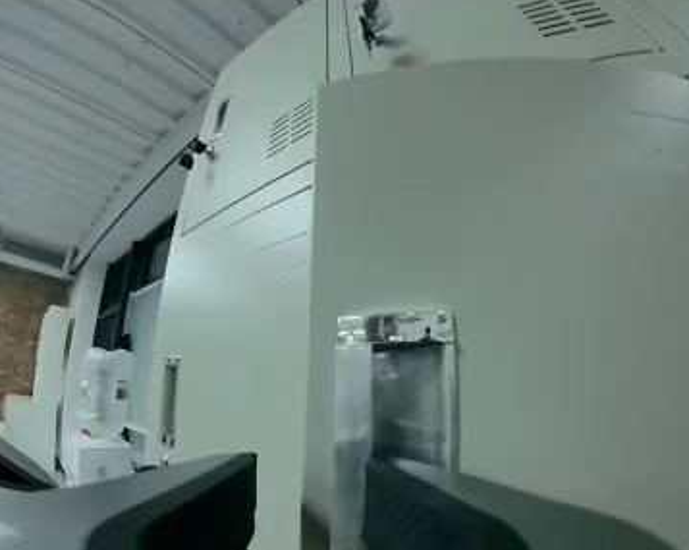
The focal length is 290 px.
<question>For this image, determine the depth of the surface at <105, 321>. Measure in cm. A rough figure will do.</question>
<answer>Roughly 275 cm.</answer>
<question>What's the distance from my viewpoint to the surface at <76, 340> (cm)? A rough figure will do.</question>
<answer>Roughly 256 cm.</answer>
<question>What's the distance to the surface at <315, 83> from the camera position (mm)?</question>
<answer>Roughly 318 mm.</answer>
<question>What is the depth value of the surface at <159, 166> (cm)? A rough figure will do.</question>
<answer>Roughly 189 cm.</answer>
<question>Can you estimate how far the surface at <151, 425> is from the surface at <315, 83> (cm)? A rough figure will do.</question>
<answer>Roughly 47 cm.</answer>
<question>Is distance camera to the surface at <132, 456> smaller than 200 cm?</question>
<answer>Yes.</answer>
